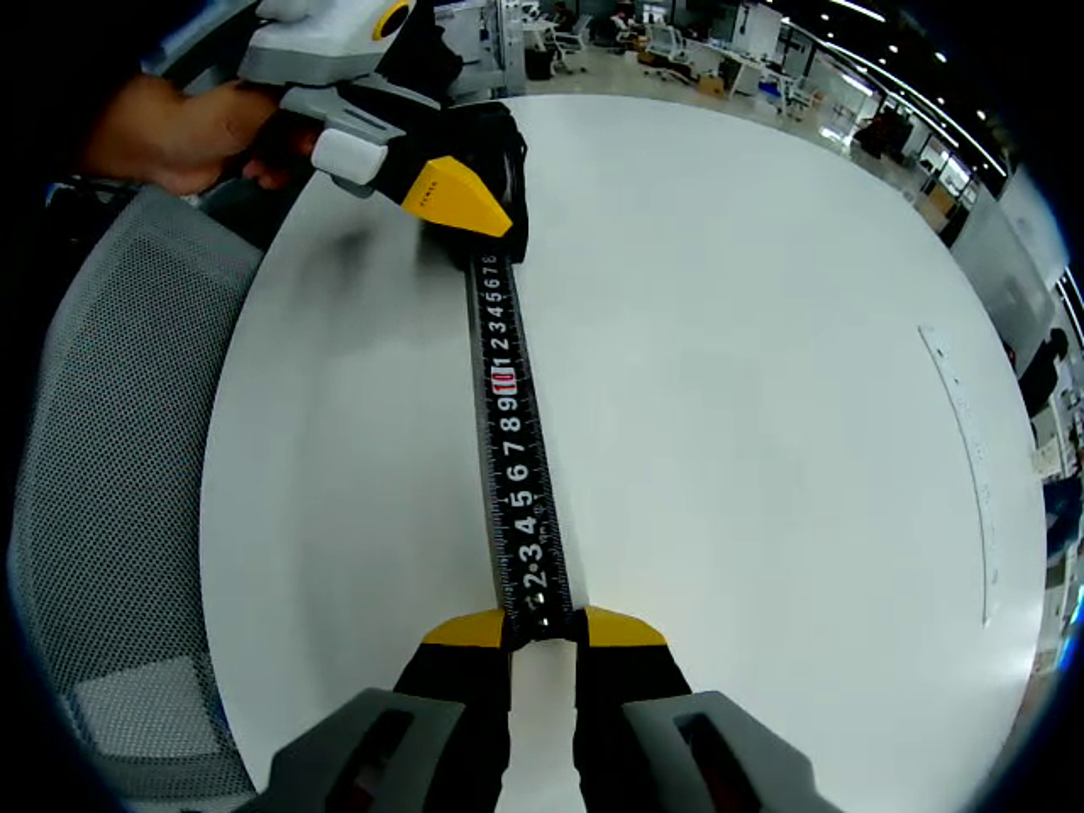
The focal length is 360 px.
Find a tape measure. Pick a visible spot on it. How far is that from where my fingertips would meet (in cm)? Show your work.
Where the fingertips would meet: at (556, 594), depth ~ 12.5 cm
Tape measure: at (525, 532), depth ~ 11.4 cm
Forward = object depth - fingertip depth = 11.4 - 12.5 = -1.1 cm
Right of the fingertips ~ -1.0 cm
Down from the fingertips ~ -2.9 cm
Total distance = sqrt(forward**2 + right**2 + down**2) = sqrt((-1.1)**2 + (-1.0)**2 + (-2.9)**2) = 3.3 cm
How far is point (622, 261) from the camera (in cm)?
18.2
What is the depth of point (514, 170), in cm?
15.2
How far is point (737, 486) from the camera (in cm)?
14.0
